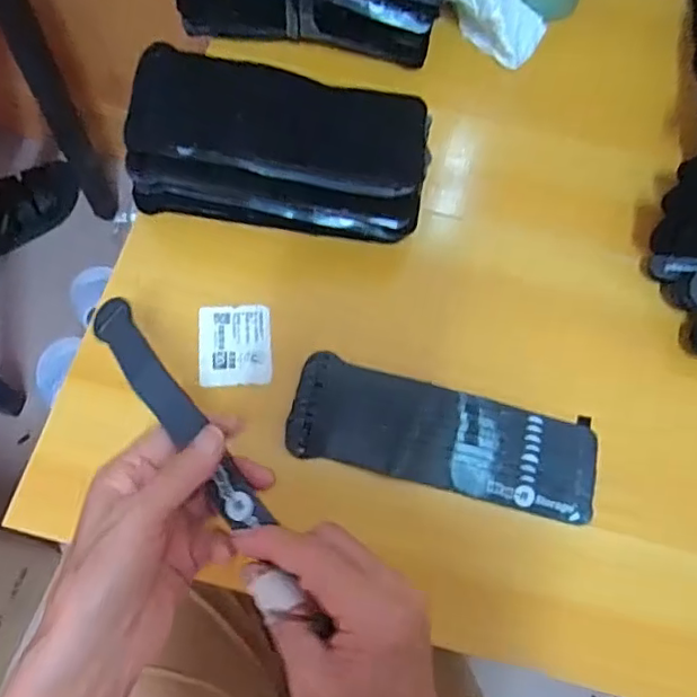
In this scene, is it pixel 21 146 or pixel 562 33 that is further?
pixel 21 146

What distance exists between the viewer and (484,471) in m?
0.42

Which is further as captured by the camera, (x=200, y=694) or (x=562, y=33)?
(x=562, y=33)

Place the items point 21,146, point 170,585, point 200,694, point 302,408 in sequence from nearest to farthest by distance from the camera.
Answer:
point 170,585
point 302,408
point 200,694
point 21,146

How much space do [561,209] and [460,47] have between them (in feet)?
0.55

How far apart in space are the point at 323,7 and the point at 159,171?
188 millimetres

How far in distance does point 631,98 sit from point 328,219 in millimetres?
286

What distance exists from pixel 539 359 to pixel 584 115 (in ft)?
0.72

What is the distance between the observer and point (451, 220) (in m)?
0.51

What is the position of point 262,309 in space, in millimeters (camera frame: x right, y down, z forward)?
(-61, -27, 457)

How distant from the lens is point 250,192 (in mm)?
454

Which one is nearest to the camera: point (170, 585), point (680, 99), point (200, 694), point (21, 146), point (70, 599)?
point (70, 599)

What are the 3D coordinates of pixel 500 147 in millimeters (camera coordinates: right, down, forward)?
(123, -163, 533)

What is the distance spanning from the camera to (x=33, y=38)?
0.76 m

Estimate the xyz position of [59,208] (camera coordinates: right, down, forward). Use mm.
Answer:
(-477, -231, 1057)

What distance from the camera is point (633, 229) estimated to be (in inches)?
19.84

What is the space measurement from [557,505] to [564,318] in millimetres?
144

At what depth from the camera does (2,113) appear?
1.00 m

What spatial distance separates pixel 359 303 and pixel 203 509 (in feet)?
0.68

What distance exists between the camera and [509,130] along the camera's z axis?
1.765ft

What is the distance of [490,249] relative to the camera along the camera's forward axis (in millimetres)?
507

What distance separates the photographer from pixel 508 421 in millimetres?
432

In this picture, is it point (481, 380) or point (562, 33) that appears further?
point (562, 33)
